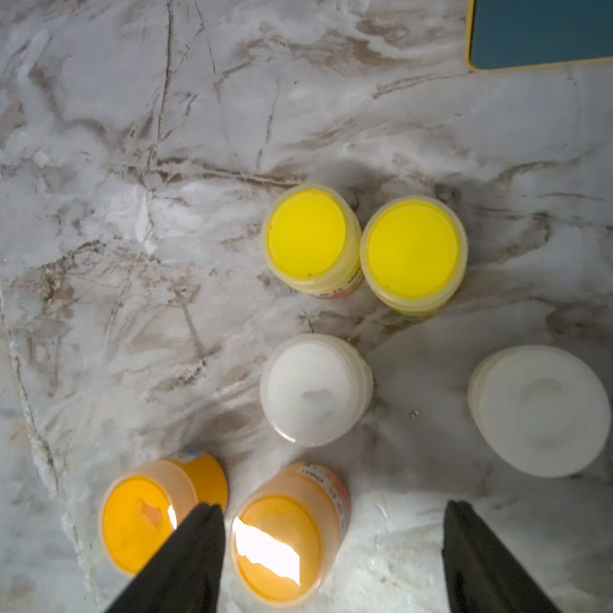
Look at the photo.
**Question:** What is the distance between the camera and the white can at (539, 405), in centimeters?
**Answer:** Roughly 10.7 cm.

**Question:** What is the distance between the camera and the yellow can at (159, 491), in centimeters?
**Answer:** Roughly 13.2 cm.

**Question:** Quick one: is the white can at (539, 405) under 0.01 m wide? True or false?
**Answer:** False

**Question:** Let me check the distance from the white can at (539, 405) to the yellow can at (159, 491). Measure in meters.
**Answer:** approx 0.124 m

